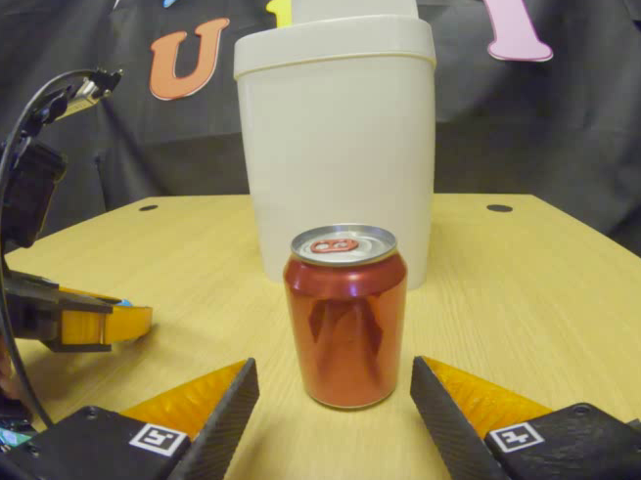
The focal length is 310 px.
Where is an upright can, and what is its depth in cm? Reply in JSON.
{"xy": [345, 314], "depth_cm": 14.0}
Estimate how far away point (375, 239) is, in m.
0.160
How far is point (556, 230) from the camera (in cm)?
42.8
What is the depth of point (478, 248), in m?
0.396
